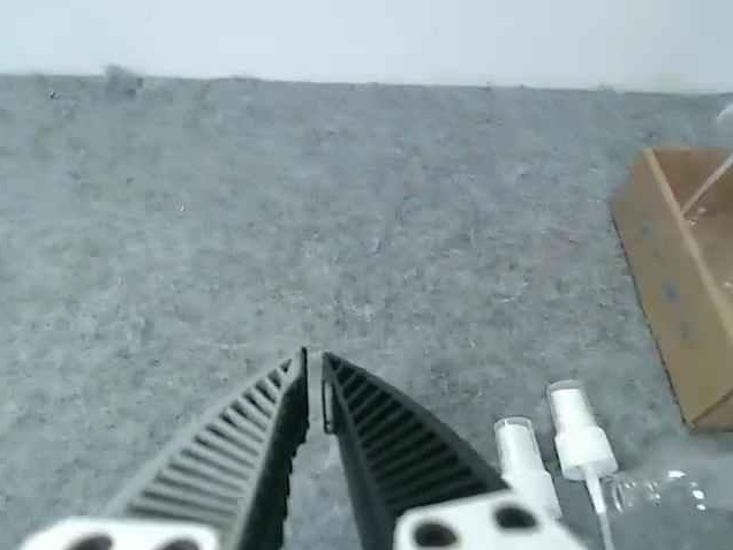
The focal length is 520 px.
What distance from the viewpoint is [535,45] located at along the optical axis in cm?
39.6

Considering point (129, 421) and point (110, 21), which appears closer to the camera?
point (129, 421)

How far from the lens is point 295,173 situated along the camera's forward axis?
0.330 metres

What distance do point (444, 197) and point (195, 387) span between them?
17.7cm

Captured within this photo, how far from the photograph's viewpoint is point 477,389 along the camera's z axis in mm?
243

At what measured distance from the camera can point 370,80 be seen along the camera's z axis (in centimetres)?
41.9

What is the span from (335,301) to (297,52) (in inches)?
9.10

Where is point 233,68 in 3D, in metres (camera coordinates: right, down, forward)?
(-0.105, -0.162, 0.412)

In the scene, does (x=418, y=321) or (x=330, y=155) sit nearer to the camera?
(x=418, y=321)

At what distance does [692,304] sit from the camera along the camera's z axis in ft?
0.758

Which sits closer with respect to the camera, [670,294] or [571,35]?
[670,294]

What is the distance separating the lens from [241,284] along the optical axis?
0.279m

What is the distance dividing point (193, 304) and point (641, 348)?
0.226 metres

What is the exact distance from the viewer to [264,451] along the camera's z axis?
91mm

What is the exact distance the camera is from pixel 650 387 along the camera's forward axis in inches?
9.53

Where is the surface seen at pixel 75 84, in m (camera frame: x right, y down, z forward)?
(-0.215, -0.140, 0.386)

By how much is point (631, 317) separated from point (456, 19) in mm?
251
